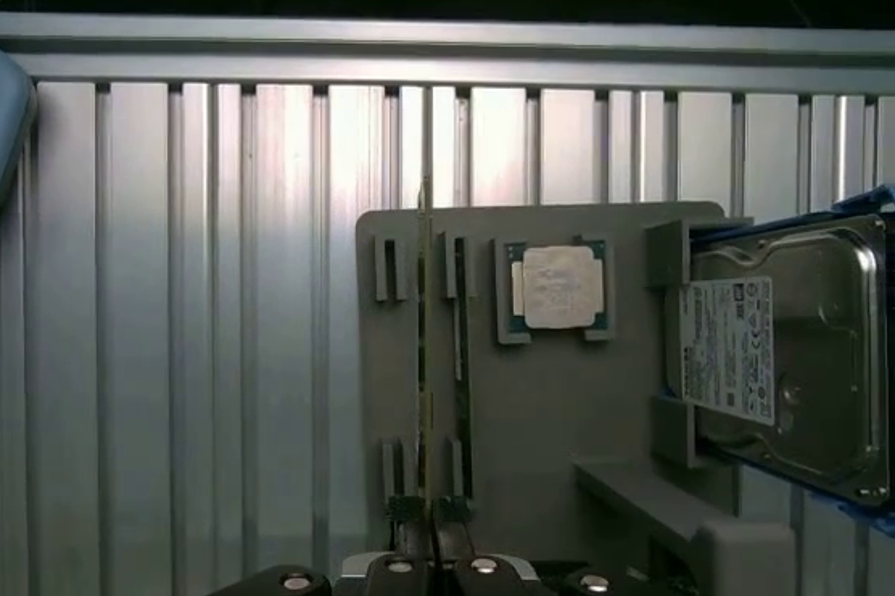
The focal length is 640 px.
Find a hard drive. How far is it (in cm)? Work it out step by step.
Location: (787, 303)
Edge pixels: (788, 226), (788, 477)
Size in the image = 477 − 226 = 251 px
Real size ≈ 10.1 cm
Distance from the camera = focal length × real size / size in the image = 640 × 10.1 / 251 = 25.8 cm
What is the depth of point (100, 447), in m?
0.349
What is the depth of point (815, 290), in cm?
23.2
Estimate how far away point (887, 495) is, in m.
0.210
